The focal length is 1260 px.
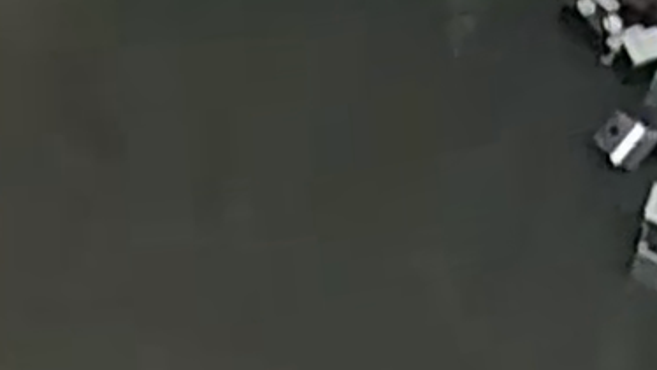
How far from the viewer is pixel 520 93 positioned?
0.492 metres

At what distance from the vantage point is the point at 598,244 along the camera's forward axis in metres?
0.451

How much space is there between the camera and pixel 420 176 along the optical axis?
46.8cm

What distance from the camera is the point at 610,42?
0.500m

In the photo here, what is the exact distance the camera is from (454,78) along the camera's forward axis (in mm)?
497

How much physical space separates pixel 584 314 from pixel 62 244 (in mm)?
183

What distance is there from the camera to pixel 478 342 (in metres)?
0.427

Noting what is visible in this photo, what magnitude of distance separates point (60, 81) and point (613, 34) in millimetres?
217

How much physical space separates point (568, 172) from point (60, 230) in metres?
0.186

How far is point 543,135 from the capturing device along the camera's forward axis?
479 mm

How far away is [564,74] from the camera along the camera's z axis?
0.498m

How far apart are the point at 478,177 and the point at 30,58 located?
7.27 inches

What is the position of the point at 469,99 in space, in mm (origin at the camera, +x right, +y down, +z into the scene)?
(54, -33, 490)

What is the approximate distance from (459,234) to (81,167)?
0.142 meters

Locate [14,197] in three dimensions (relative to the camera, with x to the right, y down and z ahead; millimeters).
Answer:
(-116, 4, 462)

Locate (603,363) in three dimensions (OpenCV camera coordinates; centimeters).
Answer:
(9.1, 6.0, 42.5)

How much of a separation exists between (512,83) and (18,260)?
200 mm

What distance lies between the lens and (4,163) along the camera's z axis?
0.472m
